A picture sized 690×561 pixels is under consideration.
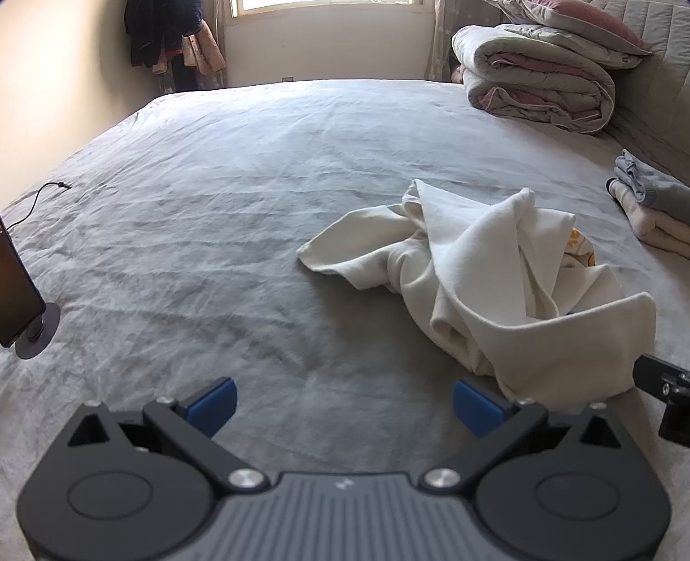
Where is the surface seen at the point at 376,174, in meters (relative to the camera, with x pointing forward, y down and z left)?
(0.484, -0.158, -0.046)

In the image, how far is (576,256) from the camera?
0.265 meters

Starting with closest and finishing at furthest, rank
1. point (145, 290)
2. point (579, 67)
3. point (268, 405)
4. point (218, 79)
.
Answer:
point (268, 405), point (145, 290), point (579, 67), point (218, 79)

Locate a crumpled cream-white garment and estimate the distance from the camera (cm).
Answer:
[482,276], 20.7 cm

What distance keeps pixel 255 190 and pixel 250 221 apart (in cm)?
8.4

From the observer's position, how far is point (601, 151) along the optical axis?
64.4cm

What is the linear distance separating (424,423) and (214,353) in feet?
0.550

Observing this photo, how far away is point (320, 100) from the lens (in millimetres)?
920

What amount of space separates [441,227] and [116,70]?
2.431 m

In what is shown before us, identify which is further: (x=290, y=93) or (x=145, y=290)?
(x=290, y=93)

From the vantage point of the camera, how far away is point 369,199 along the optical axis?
1.396ft

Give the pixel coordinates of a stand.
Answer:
(45,336)

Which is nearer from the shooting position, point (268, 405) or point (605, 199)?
point (268, 405)

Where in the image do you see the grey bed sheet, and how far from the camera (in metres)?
[213, 187], 0.478 metres

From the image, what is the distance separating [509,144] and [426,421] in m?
0.644

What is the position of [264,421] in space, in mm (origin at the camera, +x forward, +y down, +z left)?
(207, 94, 54)

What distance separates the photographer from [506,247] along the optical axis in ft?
0.743

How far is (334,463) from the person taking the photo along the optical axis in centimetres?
18.5

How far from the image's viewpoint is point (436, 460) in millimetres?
184

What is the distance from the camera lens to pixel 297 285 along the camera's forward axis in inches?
12.11
